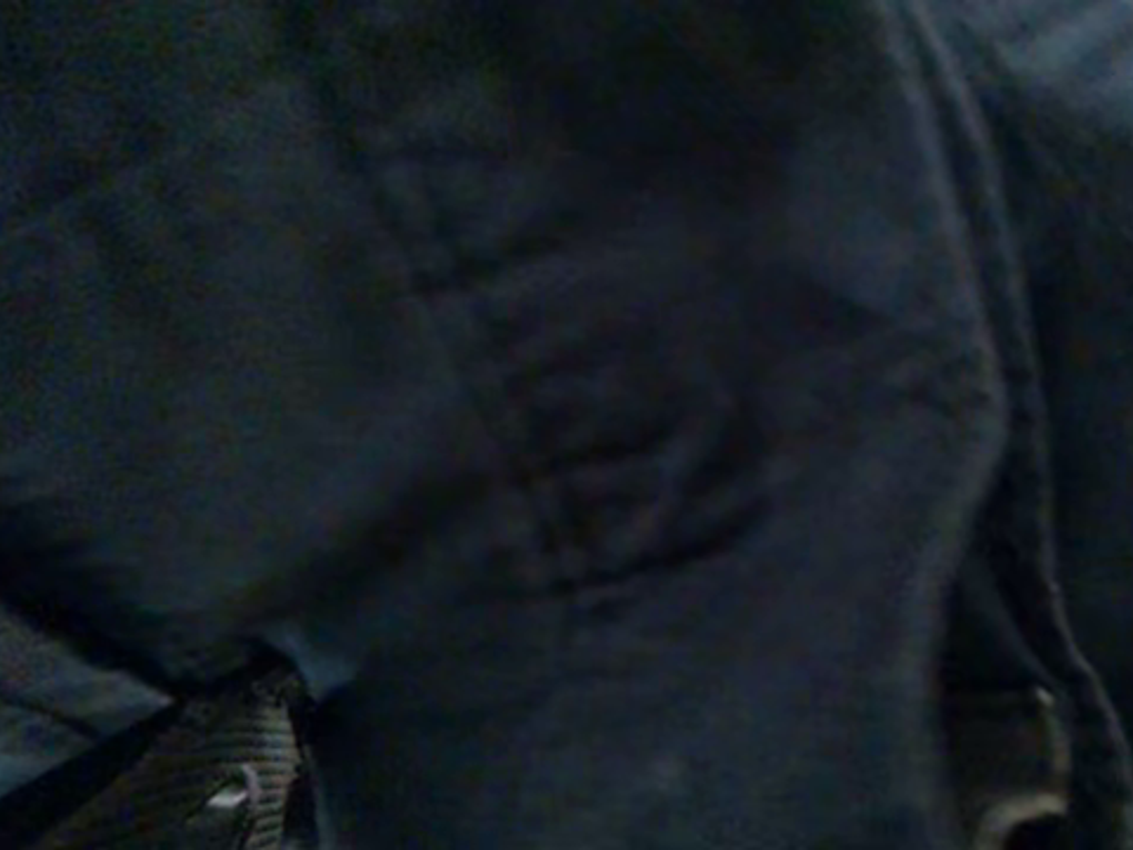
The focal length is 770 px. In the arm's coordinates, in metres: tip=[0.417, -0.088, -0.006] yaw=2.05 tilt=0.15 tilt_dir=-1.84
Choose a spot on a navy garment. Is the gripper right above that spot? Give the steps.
Navy garment: pixel (723, 378)
Spot straight below the gripper: (666, 643)
Error right in the image: about 0.006 m
Error up in the image: about 0.033 m
Image right, in the arm's axes = (cos(yaw), sin(yaw)) = (cos(2.05), sin(2.05)) = (-0.461, 0.887)
Image up, in the arm's axes = (-sin(yaw), cos(yaw)) = (-0.887, -0.461)
Move = error right * image right + error up * image up = 0.006 * (-0.461, 0.887) + 0.033 * (-0.887, -0.461) = (-0.032, -0.010) m
Target = tip + move = (0.417, -0.088) + (-0.032, -0.010) = (0.385, -0.098) m
Distance to move = sqrt((-0.032)^2 + (-0.010)^2) = 0.034 m
Lined up (within 0.02 m)? 0.034 >= 0.02, so no
